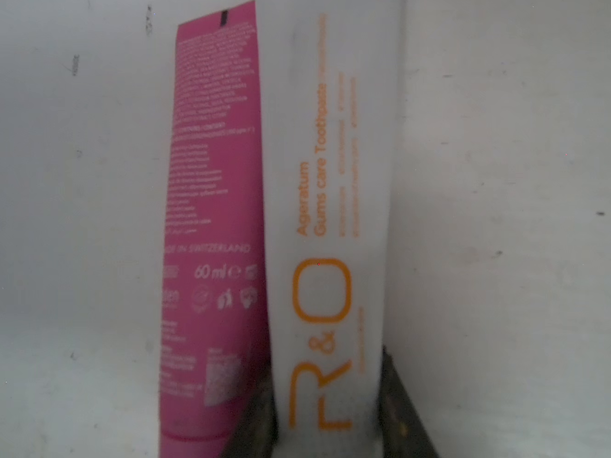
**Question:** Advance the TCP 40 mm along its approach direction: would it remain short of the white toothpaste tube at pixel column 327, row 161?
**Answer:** no

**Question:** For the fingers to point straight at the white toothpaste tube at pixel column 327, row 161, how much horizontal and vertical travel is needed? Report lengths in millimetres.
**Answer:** I'd say 1 mm right and 56 mm up.

